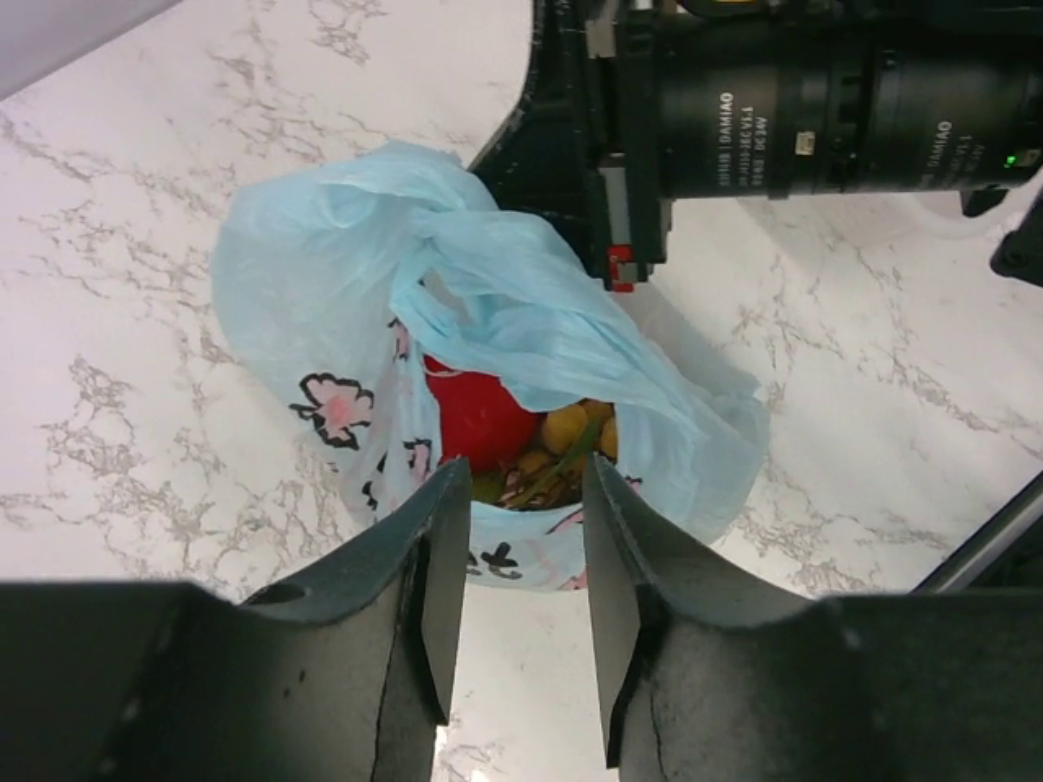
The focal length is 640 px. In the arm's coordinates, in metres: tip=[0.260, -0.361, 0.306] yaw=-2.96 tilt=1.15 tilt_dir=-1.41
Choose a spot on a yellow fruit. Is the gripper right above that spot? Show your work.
Yellow fruit: pixel (563, 427)
Spot straight below the gripper: (517, 516)
Error right in the picture ≈ 0.029 m
Error up in the picture ≈ 0.064 m
Picture right, in the arm's axes = (cos(yaw), sin(yaw)) = (cos(-2.96), sin(-2.96)) = (-0.984, -0.181)
Picture up, in the arm's axes = (-sin(yaw), cos(yaw)) = (0.181, -0.984)
Move = error right × picture right + error up × picture up = 0.029 × (-0.984, -0.181) + 0.064 × (0.181, -0.984) = (-0.017, -0.068) m
New position = tip + move = (0.260, -0.361) + (-0.017, -0.068) = (0.243, -0.429) m
Distance to move = √((-0.017)² + (-0.068)²) = 0.070 m
Lined up (within 0.02 m)? 0.070 ≥ 0.02, so no
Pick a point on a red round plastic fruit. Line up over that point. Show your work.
Red round plastic fruit: pixel (486, 430)
Spot straight below the gripper: (517, 516)
Error right in the picture ≈ -0.018 m
Error up in the picture ≈ 0.060 m
Picture right, in the arm's axes = (cos(yaw), sin(yaw)) = (cos(-2.96), sin(-2.96)) = (-0.984, -0.181)
Picture up, in the arm's axes = (-sin(yaw), cos(yaw)) = (0.181, -0.984)
Move = error right × picture right + error up × picture up = -0.018 × (-0.984, -0.181) + 0.060 × (0.181, -0.984) = (0.029, -0.056) m
New position = tip + move = (0.260, -0.361) + (0.029, -0.056) = (0.289, -0.417) m
Distance to move = √(0.029² + (-0.056)²) = 0.063 m
Lined up before moving (within 0.02 m)? 0.063 ≥ 0.02, so no
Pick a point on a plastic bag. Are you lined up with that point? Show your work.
Plastic bag: pixel (375, 261)
Spot straight below the gripper: (517, 516)
Error right in the picture ≈ -0.055 m
Error up in the picture ≈ 0.090 m
Picture right, in the arm's axes = (cos(yaw), sin(yaw)) = (cos(-2.96), sin(-2.96)) = (-0.984, -0.181)
Picture up, in the arm's axes = (-sin(yaw), cos(yaw)) = (0.181, -0.984)
Move = error right × picture right + error up × picture up = -0.055 × (-0.984, -0.181) + 0.090 × (0.181, -0.984) = (0.070, -0.079) m
New position = tip + move = (0.260, -0.361) + (0.070, -0.079) = (0.330, -0.440) m
Distance to move = √(0.070² + (-0.079)²) = 0.106 m
Lined up (within 0.02 m)? 0.106 ≥ 0.02, so no
